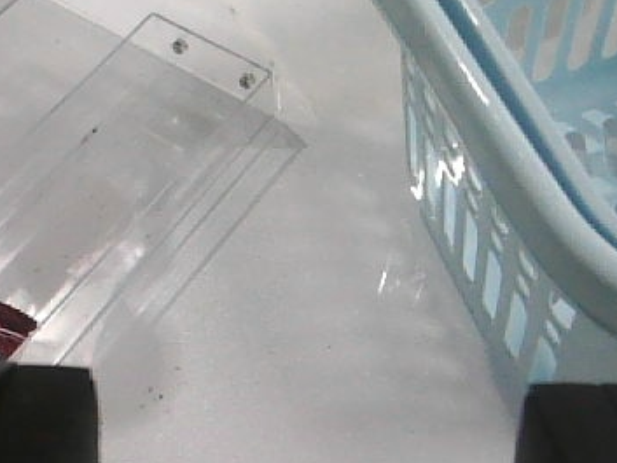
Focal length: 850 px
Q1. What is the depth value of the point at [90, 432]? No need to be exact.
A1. 0.11 metres

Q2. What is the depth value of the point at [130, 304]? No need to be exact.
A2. 0.40 metres

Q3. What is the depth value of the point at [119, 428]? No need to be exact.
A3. 0.37 metres

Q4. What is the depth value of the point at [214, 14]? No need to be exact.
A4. 0.50 metres

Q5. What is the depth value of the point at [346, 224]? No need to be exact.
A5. 0.42 metres

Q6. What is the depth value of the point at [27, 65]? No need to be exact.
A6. 0.49 metres

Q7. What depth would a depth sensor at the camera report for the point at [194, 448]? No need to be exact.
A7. 0.37 metres

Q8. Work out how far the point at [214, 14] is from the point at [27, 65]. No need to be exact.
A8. 0.11 metres

